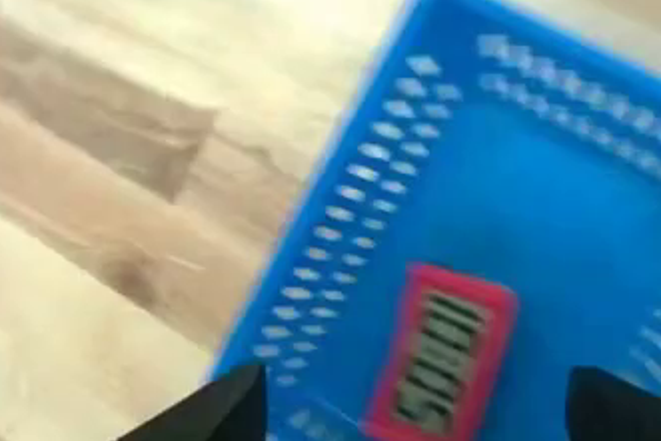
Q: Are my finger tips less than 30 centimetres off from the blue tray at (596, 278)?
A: yep
